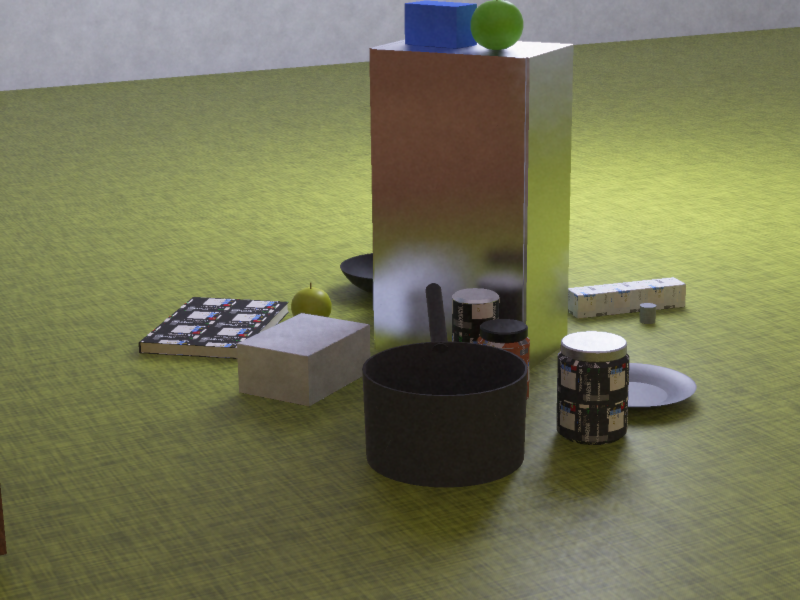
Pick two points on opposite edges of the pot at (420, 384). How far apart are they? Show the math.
Physical size ≈ 19.3 cm
Edges: (363, 382), (526, 388)
Size in pixels = √((526 − 363)² + (388 − 382)²) = 163 px
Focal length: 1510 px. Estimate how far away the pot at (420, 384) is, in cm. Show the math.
Distance = focal length × physical size / size in pixels = 1510 × 19.3 / 163 = 178.8 cm
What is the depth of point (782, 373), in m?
2.135
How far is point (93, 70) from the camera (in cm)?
487.4
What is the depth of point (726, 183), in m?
3.335
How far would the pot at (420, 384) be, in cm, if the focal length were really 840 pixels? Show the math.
Distance = focal length × physical size / size in pixels = 840 × 19.3 / 163 = 99.5 cm
